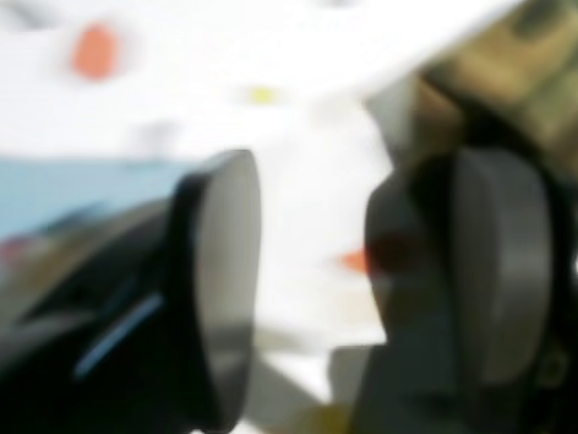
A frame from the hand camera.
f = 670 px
(1) the point at 555,374 or the point at 162,16 nearer to camera
Solution: The point at 555,374
(2) If you measured straight from the point at 78,194 to the point at 282,297 with a ruler, what would you get?
Solution: Around 4.0 cm
(3) How far is the point at 377,3 from me, looking through this camera?
Solution: Around 13.4 cm
(4) If you stretched a string from the point at 48,45 straight to the point at 28,64, how long would it be?
Solution: Around 0.5 cm
(5) What's the depth to the point at 48,45?
Solution: Around 12.8 cm
(6) What is the distance between the camera and the point at 282,297?
Solution: Around 12.0 cm
